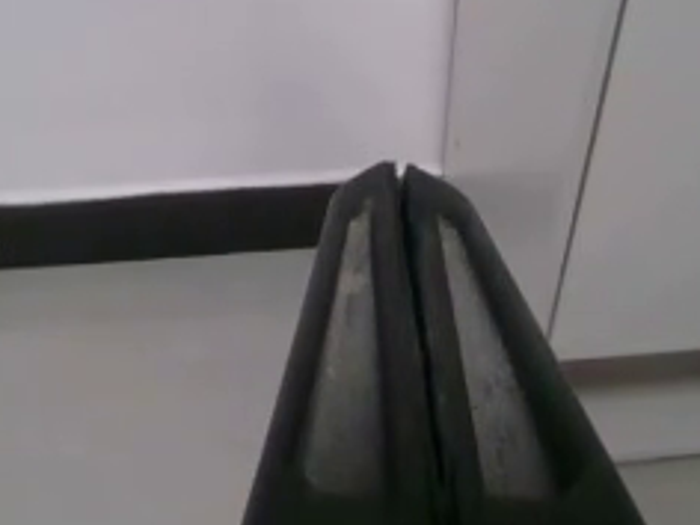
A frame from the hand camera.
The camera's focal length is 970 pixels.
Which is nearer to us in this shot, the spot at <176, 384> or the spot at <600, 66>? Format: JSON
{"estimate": "spot at <600, 66>"}

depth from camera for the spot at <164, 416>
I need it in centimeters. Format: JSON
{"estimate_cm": 69.7}

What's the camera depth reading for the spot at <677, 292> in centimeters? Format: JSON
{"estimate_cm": 55.7}

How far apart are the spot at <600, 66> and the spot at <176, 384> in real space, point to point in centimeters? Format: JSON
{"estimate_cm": 41.0}

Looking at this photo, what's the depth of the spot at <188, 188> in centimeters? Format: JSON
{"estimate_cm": 75.3}

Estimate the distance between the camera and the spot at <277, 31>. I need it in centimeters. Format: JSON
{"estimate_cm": 67.5}

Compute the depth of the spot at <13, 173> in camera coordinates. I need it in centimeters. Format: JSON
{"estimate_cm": 72.1}

